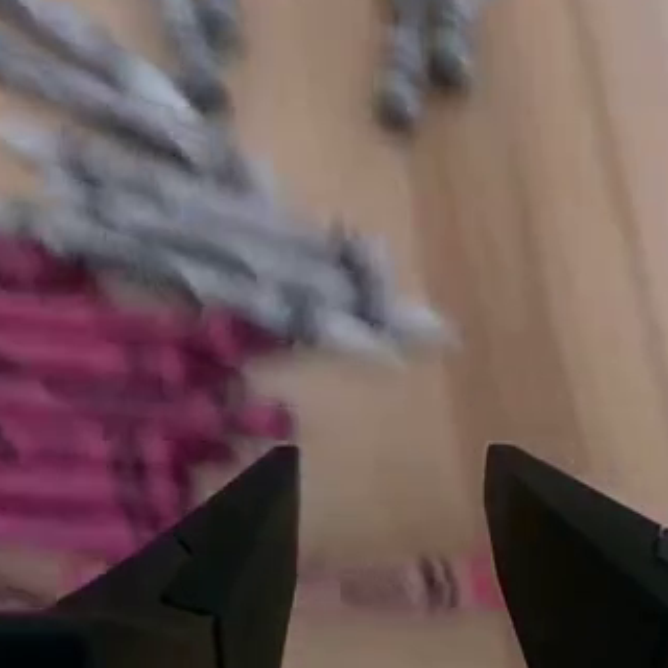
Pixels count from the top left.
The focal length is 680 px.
(1) Were the photo reflected across its horizontal midline, where would the maroon crayon at [203, 412] end up, left or right?
[a] left [b] right
Solution: a
(2) If I add a logo on one half, which half makes it overlap the maroon crayon at [203, 412], left or right?
[a] left [b] right
Solution: a
